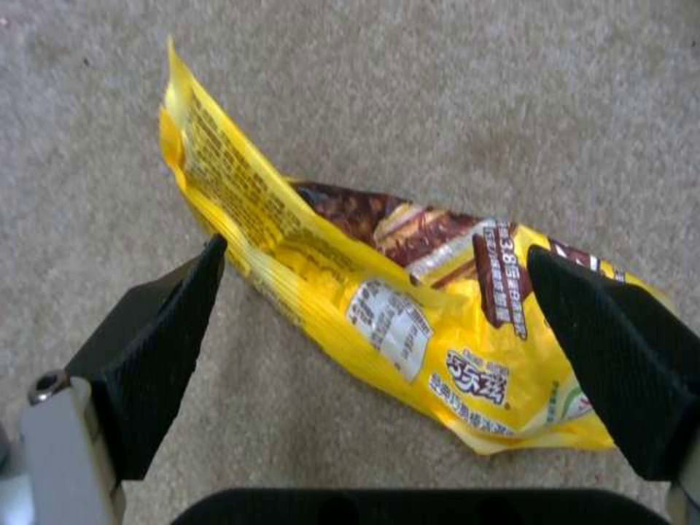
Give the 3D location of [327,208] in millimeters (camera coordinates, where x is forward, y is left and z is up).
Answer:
(160, 12, 19)

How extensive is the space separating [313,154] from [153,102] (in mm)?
83

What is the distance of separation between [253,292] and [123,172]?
0.258 ft

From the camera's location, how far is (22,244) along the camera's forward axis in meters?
0.170

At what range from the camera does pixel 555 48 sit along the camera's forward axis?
0.576 ft

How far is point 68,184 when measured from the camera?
17.2 centimetres

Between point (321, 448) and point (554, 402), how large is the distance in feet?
0.316

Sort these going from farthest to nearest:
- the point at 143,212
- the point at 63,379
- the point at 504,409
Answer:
the point at 143,212 > the point at 504,409 > the point at 63,379

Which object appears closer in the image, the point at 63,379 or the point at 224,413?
the point at 63,379

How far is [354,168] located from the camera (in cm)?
17.1

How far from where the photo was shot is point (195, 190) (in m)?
0.136

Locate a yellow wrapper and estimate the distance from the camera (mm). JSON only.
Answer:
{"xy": [379, 320], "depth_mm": 144}

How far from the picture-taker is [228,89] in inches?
6.94

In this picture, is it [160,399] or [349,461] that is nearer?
[160,399]

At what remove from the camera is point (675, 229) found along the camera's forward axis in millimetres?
166

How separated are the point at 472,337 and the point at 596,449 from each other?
0.221ft

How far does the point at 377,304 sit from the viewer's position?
5.68 inches

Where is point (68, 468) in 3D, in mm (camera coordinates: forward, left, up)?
(59, 47, -25)
